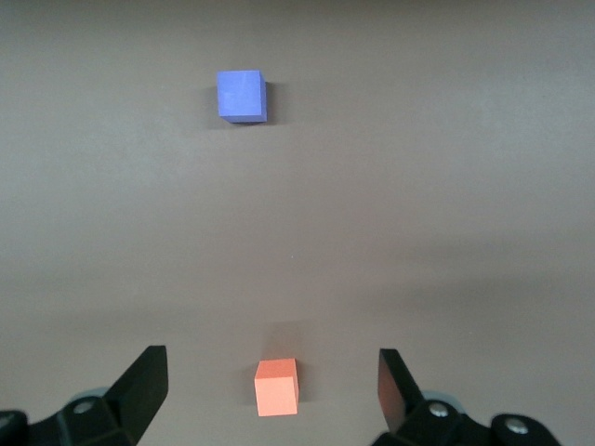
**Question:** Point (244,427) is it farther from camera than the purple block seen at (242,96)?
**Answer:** yes

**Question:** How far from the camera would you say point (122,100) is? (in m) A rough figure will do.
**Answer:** 0.56m

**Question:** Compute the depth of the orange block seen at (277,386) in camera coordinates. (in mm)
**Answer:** 554mm

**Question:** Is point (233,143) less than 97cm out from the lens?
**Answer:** yes

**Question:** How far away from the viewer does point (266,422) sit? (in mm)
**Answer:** 626mm

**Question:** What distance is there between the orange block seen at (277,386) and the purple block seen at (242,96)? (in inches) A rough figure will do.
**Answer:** 17in

